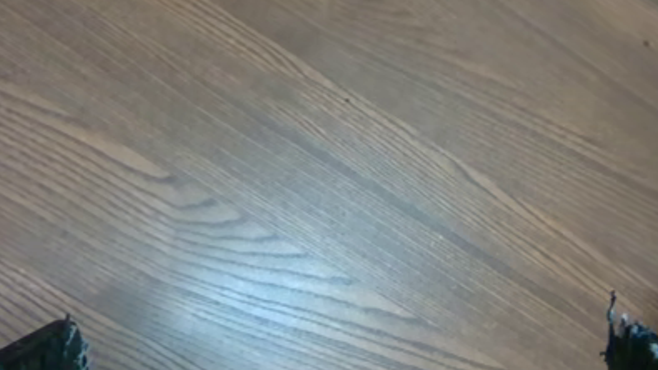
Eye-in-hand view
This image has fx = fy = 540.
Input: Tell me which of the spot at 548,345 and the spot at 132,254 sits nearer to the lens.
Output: The spot at 132,254
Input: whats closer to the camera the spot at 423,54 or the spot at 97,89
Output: The spot at 97,89
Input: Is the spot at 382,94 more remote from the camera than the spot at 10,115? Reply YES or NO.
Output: YES
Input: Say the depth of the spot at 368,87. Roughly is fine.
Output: 54 centimetres
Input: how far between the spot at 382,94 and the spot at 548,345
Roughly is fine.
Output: 30 centimetres
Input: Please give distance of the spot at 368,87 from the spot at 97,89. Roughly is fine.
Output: 25 centimetres
